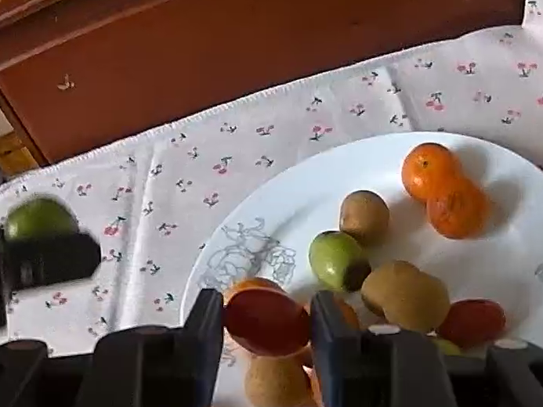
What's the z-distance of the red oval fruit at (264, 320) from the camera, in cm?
Around 13.5 centimeters.

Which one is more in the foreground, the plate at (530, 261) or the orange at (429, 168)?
the plate

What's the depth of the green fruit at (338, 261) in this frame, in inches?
Its depth is about 10.9 inches.

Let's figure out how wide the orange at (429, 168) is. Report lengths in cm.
Somewhere near 3.1 centimeters.

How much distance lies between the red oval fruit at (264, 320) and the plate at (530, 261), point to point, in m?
About 0.175 meters.

